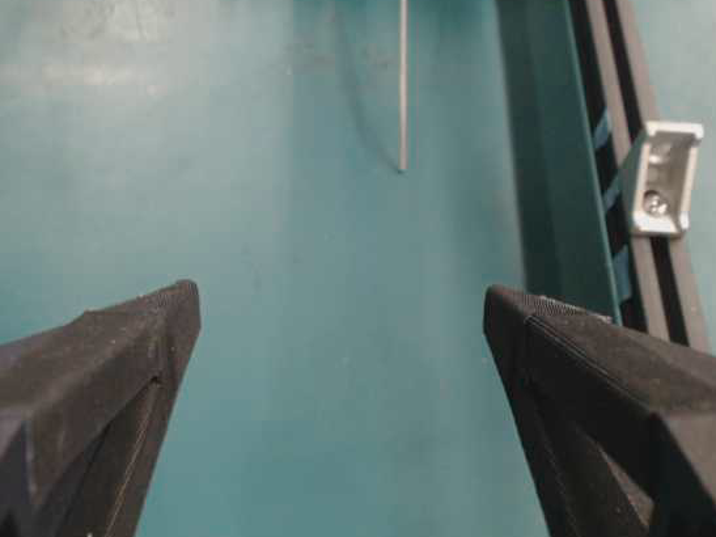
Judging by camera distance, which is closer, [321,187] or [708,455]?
[708,455]

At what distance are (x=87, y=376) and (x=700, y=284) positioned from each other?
0.898 feet

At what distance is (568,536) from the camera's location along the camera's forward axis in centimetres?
12.5

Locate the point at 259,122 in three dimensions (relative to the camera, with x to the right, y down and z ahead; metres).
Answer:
(-0.041, -0.062, 0.350)

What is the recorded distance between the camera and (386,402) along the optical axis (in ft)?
0.95

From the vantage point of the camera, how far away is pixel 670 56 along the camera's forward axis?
388 millimetres

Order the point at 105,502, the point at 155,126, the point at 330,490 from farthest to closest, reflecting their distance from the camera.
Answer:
the point at 155,126 > the point at 330,490 > the point at 105,502

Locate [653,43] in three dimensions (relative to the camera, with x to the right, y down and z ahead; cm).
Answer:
(13.7, -10.4, 39.2)

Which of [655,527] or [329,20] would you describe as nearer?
[655,527]

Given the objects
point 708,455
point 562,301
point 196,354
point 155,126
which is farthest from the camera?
point 155,126

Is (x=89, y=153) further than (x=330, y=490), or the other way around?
(x=89, y=153)

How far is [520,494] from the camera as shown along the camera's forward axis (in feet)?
0.91

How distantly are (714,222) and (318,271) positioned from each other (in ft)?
0.53

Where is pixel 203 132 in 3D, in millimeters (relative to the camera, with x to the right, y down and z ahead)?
(-64, -56, 345)

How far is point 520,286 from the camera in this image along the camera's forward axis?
0.32m

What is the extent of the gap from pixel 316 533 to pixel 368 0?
24.7 cm

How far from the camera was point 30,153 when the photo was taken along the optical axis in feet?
1.09

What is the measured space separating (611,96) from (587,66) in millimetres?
31

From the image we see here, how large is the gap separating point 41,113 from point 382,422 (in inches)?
7.59

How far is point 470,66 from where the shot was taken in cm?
37.5

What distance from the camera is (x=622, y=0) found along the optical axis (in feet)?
1.18

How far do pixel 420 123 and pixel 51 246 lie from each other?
159mm

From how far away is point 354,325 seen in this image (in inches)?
11.99
